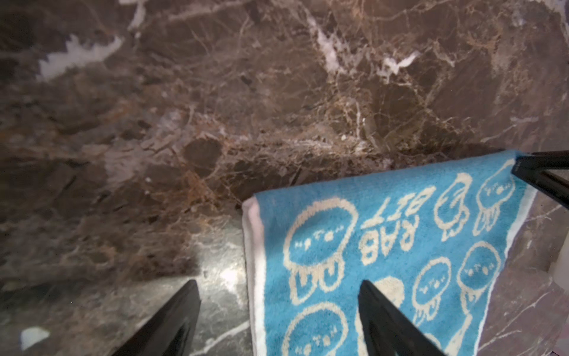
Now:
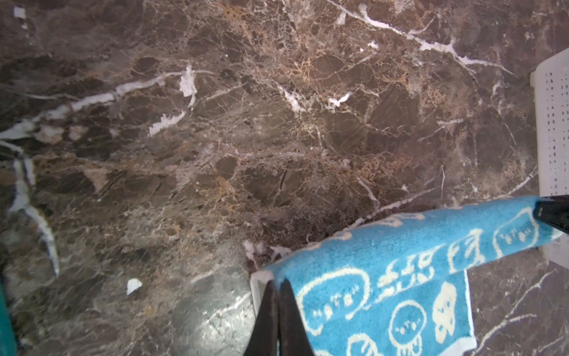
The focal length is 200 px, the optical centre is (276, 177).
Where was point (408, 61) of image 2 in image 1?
[507, 15]
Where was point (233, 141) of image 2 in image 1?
[219, 112]
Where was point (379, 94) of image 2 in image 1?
[454, 64]
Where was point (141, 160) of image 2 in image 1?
[28, 130]
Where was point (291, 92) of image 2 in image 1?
[328, 34]
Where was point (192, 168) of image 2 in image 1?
[138, 153]
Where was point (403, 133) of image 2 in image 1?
[467, 129]
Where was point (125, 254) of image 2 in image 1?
[11, 293]
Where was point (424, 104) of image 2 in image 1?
[504, 90]
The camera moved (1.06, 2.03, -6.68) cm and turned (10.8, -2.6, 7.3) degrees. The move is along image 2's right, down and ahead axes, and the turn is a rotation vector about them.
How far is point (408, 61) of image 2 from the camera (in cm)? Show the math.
In image 1: (507, 15)
Lens distortion: small, but non-square pixels can throw off triangulation
Depth by eye: about 21.9 cm
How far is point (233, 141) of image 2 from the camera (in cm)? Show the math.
In image 1: (219, 112)
Lens distortion: small
Corrected for the turn = (219, 112) rotated by (-10.8, 2.6, -7.3) degrees = (226, 159)
Shift in y = 159 - 141 = 18 px
Pixels from centre = 159 - 177 = -18 px
Depth = (focal length * move down - pixels from centre * move ahead) / shift = (200 * 2.03 - (-18) * (-6.68)) / 18 = (406 - 120.24) / 18 = 285.76 / 18 = 15.9 cm
